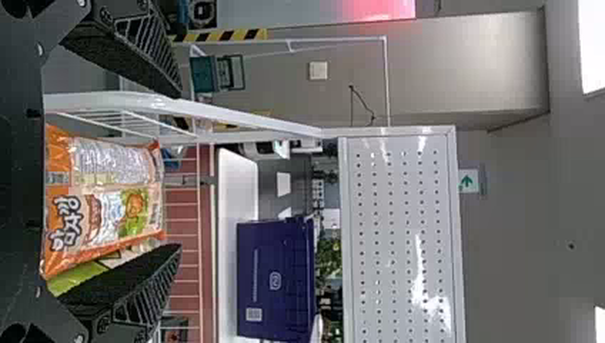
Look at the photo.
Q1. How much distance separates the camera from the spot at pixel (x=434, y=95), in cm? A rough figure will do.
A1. Close to 212 cm.

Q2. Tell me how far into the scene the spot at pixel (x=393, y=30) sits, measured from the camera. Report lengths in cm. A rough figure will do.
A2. The depth is 218 cm.

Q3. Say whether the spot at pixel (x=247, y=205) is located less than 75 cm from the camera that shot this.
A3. No.

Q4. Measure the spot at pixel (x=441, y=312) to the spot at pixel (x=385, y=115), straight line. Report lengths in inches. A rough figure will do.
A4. ~71 in

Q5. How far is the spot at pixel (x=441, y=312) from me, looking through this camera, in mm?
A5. That's 505 mm.

